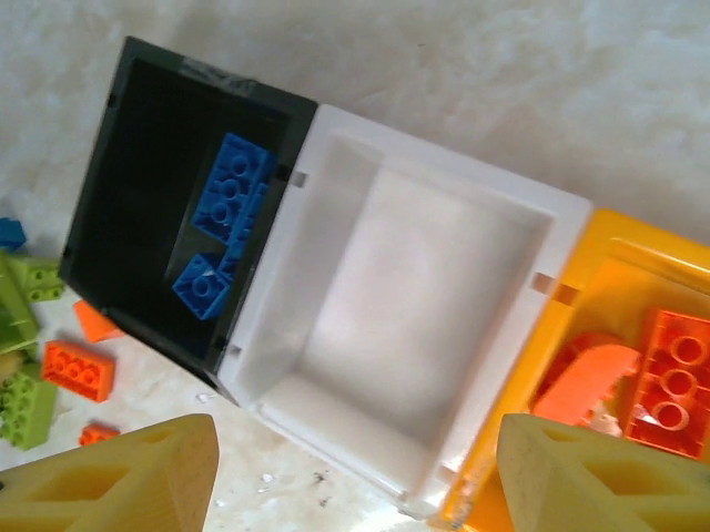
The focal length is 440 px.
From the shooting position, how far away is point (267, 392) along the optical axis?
255 mm

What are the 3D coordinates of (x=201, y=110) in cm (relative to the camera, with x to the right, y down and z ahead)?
(-9.4, -9.8, 26.6)

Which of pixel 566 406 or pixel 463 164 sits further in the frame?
pixel 566 406

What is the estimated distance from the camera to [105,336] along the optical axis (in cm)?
31.3

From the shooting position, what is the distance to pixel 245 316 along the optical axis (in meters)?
0.21

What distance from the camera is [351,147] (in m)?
0.20

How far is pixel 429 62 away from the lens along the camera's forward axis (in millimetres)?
253

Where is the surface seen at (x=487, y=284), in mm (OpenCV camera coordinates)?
(74, 8, 245)

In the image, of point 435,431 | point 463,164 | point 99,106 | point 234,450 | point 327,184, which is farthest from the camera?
point 99,106

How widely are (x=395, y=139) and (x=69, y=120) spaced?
11.96 inches

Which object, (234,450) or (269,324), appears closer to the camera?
(269,324)

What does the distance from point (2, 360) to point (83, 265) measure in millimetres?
182

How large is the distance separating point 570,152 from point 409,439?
0.615 ft

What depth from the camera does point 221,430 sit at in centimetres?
31.4

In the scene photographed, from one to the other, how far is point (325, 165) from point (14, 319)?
31.3 centimetres

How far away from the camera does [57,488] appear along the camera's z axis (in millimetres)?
66

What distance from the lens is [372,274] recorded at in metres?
0.27

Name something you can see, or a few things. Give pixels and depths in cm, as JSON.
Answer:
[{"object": "black open-top plastic bin", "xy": [145, 155], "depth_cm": 24.7}, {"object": "orange-yellow plastic bin", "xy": [638, 278], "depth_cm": 22.2}, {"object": "white rectangular plastic bin", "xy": [444, 278], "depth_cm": 25.4}]
